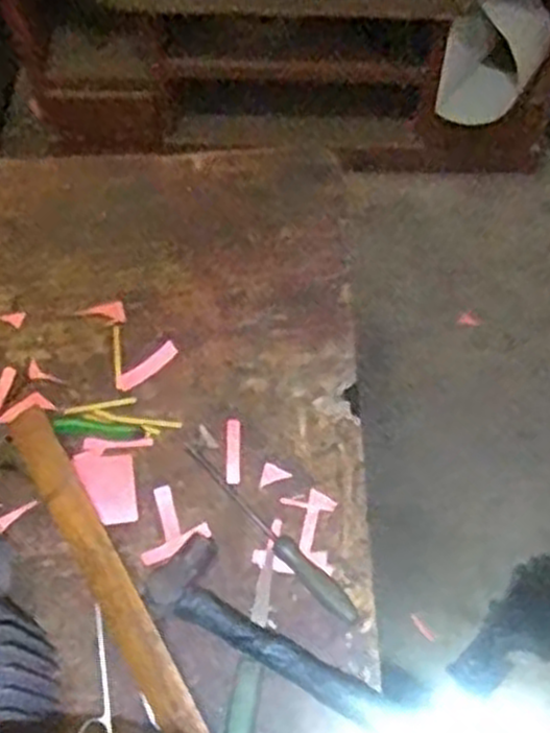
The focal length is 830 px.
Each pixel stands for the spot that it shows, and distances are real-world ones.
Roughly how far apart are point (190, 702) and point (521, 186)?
4.376ft

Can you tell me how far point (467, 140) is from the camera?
1678mm

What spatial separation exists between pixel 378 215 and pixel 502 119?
0.290 meters

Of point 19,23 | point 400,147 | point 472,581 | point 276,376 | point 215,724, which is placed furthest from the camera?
point 400,147

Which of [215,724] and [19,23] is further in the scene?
[19,23]

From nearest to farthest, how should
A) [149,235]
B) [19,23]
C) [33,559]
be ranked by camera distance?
[33,559], [149,235], [19,23]

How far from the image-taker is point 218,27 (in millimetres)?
1585

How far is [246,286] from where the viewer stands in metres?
0.947

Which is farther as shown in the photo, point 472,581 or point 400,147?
point 400,147

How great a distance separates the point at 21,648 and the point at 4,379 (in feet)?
1.082

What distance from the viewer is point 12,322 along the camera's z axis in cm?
92.9

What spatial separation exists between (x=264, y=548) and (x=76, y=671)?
0.690 ft

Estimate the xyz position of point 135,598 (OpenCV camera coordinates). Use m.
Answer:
(-0.128, 0.213, 0.747)

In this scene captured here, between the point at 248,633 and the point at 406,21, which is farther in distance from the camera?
the point at 406,21

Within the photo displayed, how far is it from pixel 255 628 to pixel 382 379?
852 mm

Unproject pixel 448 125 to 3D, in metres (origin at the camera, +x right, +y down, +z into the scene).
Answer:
(0.333, -0.454, 1.662)

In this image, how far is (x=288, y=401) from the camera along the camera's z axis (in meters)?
0.879

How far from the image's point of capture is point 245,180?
101.8 centimetres

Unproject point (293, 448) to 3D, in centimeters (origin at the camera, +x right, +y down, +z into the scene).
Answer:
(1.9, 8.5, 85.4)

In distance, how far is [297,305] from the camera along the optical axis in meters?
0.932

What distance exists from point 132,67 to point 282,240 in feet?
2.668

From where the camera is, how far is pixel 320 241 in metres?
0.961

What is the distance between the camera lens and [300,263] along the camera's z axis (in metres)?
0.952
